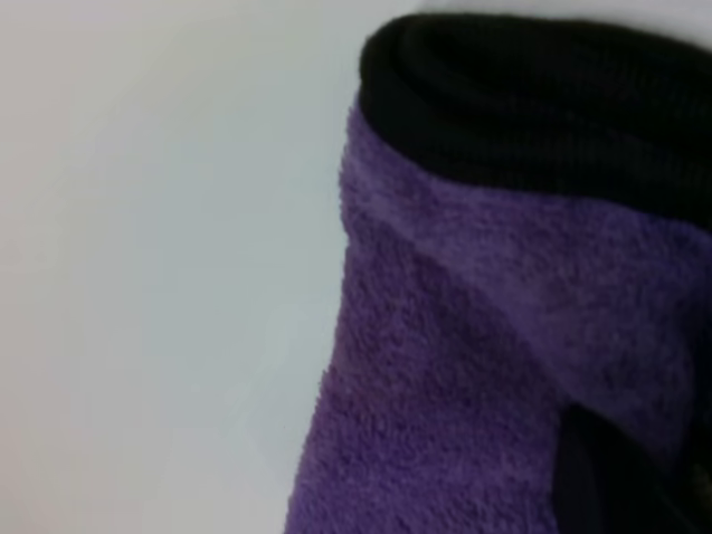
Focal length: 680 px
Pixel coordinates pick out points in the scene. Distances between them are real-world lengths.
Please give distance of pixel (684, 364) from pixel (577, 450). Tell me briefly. approx 0.021 m
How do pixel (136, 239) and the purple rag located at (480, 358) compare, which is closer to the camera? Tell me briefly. I'd say the purple rag located at (480, 358).
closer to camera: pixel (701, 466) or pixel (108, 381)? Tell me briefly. Pixel (701, 466) is the nearer one.
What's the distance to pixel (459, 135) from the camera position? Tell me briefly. Depth: 0.107 m.
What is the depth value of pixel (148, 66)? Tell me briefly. Maybe 0.135 m.
